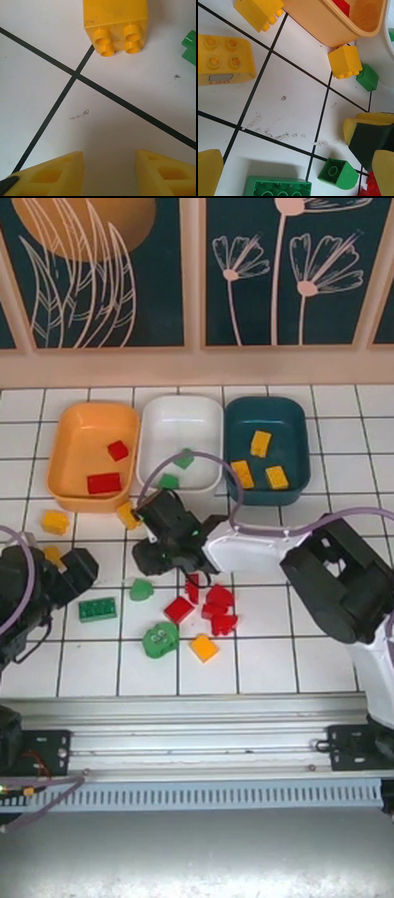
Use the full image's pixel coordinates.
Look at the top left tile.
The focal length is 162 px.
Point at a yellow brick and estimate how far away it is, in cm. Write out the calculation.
Location: (115, 24)
Opposite edges: (84, 28), (146, 28)
Size in the image = 146 − 84 = 62 px
True size ≈ 3.2 cm
Distance = focal length × true size ÷ size in the image = 162 × 3.2 ÷ 62 = 8.4 cm
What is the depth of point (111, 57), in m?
0.108
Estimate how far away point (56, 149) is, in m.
0.106
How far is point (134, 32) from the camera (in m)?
0.079
